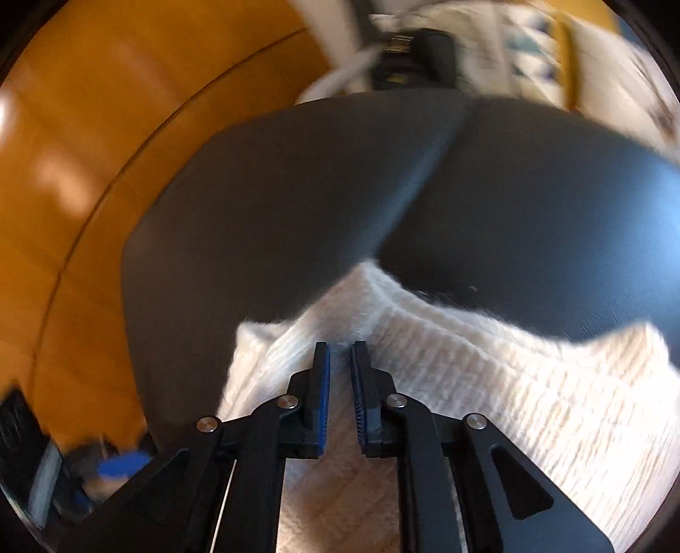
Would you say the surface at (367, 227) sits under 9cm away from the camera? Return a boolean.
false
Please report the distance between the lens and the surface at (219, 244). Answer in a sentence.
From where the picture was taken, the surface at (219, 244) is about 27.7cm away.
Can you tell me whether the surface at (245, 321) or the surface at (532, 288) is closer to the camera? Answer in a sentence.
Between the surface at (245, 321) and the surface at (532, 288), the one that comes first in depth is the surface at (532, 288).
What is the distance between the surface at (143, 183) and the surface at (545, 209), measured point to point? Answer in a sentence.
Taking depth into account, the surface at (143, 183) and the surface at (545, 209) are 103.8cm apart.
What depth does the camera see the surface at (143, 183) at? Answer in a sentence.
The estimated depth of the surface at (143, 183) from the camera is 69.0cm.
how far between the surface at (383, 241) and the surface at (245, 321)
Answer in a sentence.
distance from the surface at (383, 241) to the surface at (245, 321) is roughly 12.2cm
